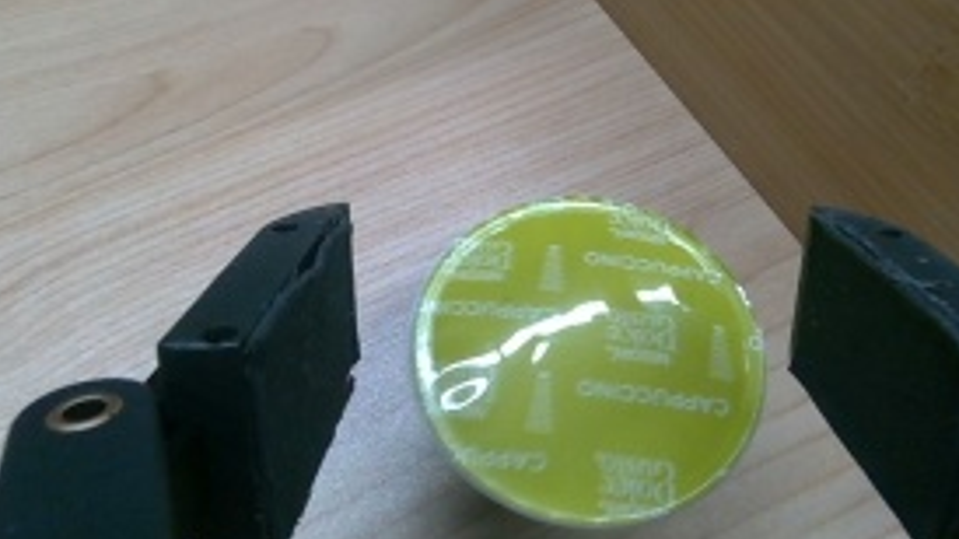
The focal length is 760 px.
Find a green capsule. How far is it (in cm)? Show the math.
Position in the image: (589, 383)
Edge pixels: (414, 364), (761, 364)
Span in the image = 761 − 414 = 347 px
Real span ≈ 4.8 cm
Depth = focal length × real span / span in the image = 760 × 4.8 / 347 = 10.5 cm
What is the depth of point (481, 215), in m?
0.17
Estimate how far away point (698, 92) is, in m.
0.18
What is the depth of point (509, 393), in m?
0.11
